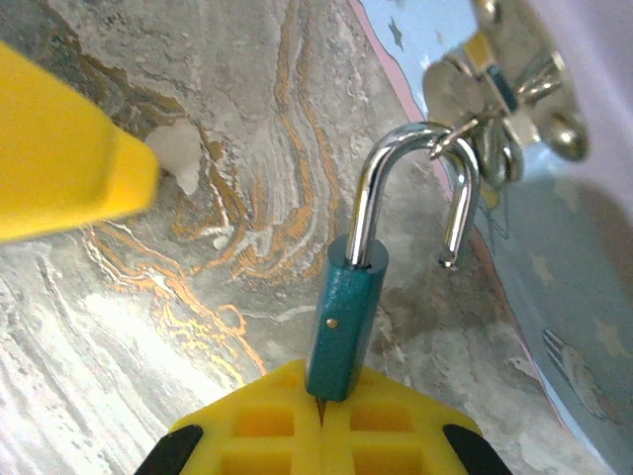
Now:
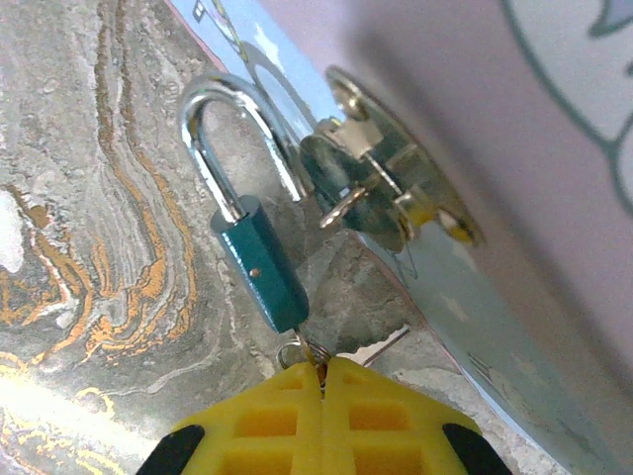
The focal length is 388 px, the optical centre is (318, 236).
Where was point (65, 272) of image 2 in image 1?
[227, 202]
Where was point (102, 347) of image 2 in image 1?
[245, 272]
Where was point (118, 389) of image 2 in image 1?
[252, 311]
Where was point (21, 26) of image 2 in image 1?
out of view
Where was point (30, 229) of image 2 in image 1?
[206, 160]
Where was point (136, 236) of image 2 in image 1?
[291, 180]
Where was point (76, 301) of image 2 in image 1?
[232, 228]
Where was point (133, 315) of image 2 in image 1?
[275, 249]
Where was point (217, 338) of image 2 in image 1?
hidden
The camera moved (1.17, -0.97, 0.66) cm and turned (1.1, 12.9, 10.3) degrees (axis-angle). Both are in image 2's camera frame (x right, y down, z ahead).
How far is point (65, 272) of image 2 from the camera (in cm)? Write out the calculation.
Match in image 1: (227, 202)
Lens distortion: small
Corrected for the turn = (227, 202) rotated by (-1.1, -12.9, -10.3) degrees = (124, 233)
Shift in x = 124 - 65 = 59 px
Pixels from centre = 124 - 318 = -194 px
Depth = (focal length * move right - pixels from centre * move ahead) / shift = (388 * 1.17 - (-194) * 0.66) / 59 = (453.96 - (-128.04)) / 59 = 582 / 59 = 9.9 cm
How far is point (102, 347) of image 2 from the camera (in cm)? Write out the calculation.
Match in image 1: (245, 272)
Lens distortion: small
Corrected for the turn = (245, 272) rotated by (-1.1, -12.9, -10.3) degrees = (158, 304)
Shift in x = 158 - 102 = 56 px
Pixels from centre = 158 - 318 = -160 px
Depth = (focal length * move right - pixels from centre * move ahead) / shift = (388 * 1.17 - (-160) * 0.66) / 56 = (453.96 - (-105.6)) / 56 = 559.56 / 56 = 10.0 cm
